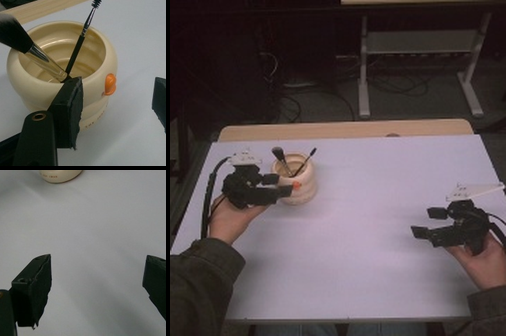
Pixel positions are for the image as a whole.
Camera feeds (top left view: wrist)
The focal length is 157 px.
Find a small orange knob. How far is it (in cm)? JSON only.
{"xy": [110, 85], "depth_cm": 13.7}
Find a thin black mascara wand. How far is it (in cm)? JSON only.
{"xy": [83, 28], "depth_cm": 16.0}
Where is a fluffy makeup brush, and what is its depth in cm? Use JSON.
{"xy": [9, 31], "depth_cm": 11.8}
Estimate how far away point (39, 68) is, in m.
0.20
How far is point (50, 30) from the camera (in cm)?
16.8
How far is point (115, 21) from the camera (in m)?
0.35
